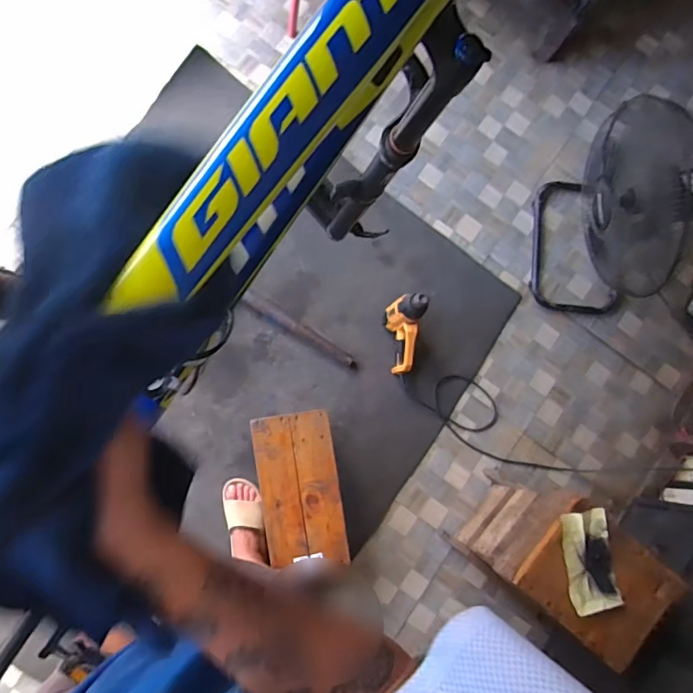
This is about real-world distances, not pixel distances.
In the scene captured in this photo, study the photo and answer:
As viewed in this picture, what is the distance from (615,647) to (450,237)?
1.16 m

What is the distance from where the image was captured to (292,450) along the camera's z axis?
4.039 feet

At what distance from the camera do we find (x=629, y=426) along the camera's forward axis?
1.64 m

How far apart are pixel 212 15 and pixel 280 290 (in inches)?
33.51

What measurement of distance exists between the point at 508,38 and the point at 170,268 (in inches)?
70.06

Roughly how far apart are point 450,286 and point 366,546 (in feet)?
2.74

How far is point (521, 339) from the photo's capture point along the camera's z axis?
1614 millimetres

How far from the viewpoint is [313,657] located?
1.093ft

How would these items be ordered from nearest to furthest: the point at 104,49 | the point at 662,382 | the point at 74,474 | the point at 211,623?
the point at 74,474 → the point at 211,623 → the point at 104,49 → the point at 662,382

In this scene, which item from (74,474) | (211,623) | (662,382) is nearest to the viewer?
(74,474)

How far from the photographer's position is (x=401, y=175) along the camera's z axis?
161.2 cm

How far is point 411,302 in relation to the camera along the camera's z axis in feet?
4.36

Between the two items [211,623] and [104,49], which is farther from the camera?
[104,49]

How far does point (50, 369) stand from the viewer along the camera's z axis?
0.24 m

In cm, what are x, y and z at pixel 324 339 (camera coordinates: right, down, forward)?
(-6.9, -1.7, 149.7)

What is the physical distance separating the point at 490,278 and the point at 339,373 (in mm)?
546

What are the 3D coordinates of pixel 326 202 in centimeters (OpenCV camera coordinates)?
(-4.2, -27.4, 98.4)

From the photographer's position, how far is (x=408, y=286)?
1513mm

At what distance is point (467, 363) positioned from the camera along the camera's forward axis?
1.61 m

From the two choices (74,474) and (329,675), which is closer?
(74,474)

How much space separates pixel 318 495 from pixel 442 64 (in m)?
0.98

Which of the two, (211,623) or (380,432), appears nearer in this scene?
(211,623)

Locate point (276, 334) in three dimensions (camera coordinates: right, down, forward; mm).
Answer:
(-216, -32, 1506)
